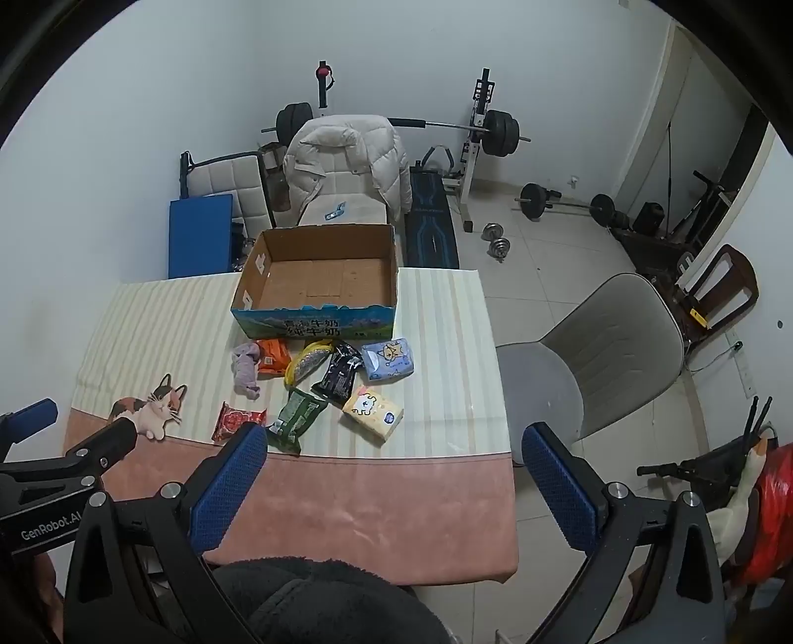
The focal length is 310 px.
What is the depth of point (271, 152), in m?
1.59
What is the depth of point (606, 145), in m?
1.64
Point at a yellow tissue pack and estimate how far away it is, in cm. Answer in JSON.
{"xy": [372, 412], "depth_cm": 50.1}
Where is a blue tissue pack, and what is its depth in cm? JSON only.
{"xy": [388, 357], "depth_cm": 57.1}
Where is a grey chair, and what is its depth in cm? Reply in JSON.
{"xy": [609, 347], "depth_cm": 73.2}
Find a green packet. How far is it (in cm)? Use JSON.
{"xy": [294, 420], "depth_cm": 48.9}
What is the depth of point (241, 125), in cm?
126.9
